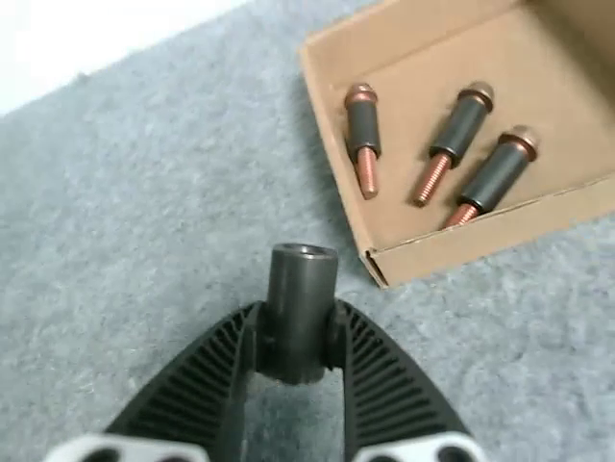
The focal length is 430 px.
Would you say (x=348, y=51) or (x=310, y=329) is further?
(x=348, y=51)

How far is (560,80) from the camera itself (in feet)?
0.747

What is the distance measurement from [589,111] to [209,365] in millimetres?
216

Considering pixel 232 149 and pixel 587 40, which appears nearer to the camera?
pixel 587 40

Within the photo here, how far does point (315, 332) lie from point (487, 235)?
0.099 metres

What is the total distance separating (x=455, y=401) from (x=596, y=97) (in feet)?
0.537

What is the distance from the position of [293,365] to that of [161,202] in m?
0.211

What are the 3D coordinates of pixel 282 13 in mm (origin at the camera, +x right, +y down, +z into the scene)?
(-28, -175, 351)

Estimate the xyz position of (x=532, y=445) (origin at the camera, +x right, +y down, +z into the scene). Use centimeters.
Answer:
(7.9, 7.8, 15.9)

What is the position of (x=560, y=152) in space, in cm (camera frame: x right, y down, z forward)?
(11.7, -3.8, 20.9)

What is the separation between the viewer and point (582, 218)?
18.8 centimetres

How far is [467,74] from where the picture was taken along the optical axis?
25.2cm

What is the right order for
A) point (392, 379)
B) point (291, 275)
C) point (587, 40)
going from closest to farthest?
1. point (392, 379)
2. point (291, 275)
3. point (587, 40)

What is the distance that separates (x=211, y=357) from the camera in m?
0.100

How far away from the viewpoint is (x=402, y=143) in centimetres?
24.6

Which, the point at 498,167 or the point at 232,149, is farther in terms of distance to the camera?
the point at 232,149

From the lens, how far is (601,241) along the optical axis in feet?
0.609

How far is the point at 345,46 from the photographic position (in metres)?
0.262

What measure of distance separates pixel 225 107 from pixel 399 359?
0.267 m

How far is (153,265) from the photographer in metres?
0.270

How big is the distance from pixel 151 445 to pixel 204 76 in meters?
0.327

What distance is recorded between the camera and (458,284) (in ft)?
0.649

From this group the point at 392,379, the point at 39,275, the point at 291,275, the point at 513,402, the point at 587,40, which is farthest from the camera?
the point at 39,275
